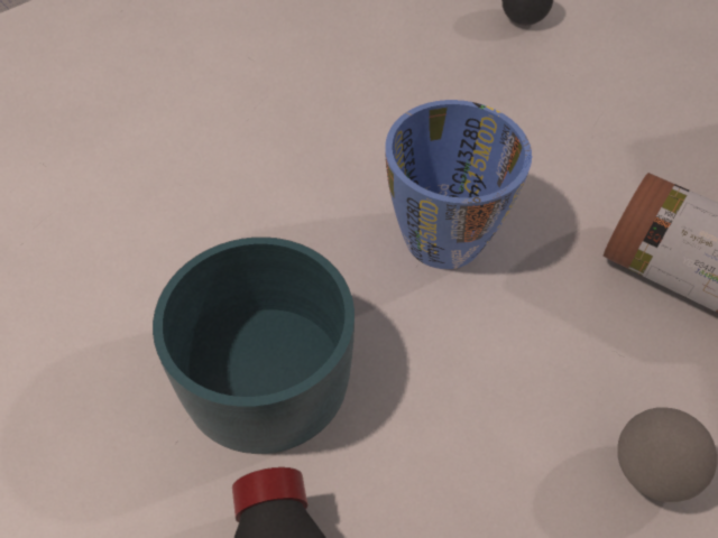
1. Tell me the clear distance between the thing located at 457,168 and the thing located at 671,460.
11.2 centimetres
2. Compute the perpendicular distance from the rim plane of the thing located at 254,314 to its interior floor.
5.3 centimetres
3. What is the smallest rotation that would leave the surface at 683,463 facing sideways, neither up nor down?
56°
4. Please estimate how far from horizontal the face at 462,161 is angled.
78°
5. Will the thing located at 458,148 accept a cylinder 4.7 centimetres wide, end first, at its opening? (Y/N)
Y
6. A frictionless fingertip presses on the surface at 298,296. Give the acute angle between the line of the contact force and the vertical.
86°
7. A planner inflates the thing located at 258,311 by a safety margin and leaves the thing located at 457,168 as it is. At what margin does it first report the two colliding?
5.1 centimetres
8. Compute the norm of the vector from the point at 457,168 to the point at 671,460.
18.9 centimetres
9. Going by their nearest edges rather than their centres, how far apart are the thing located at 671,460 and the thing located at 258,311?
12.5 centimetres
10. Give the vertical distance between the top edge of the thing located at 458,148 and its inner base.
6.9 centimetres
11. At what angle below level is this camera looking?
53°
